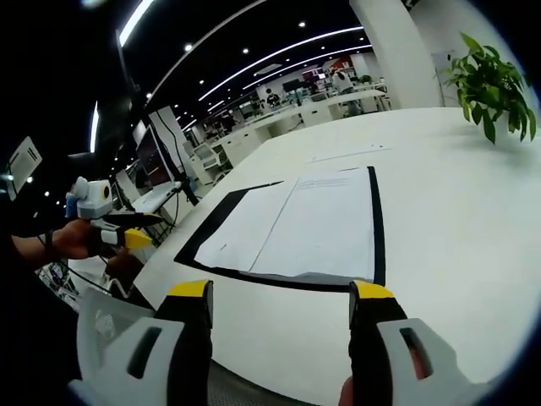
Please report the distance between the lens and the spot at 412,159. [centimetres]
It's roughly 34.7 centimetres from the lens.
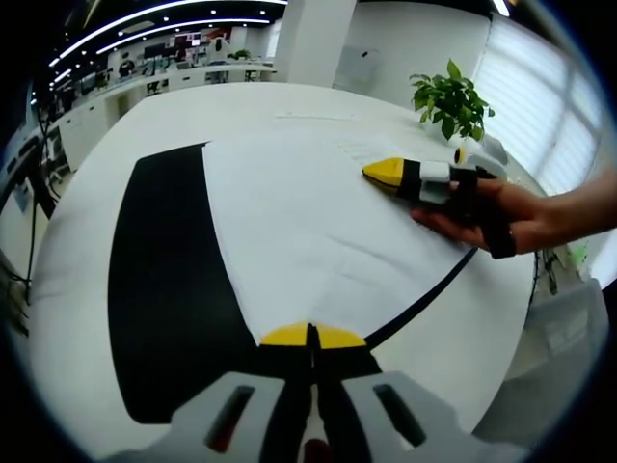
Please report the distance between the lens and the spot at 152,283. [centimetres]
It's roughly 11.6 centimetres from the lens.
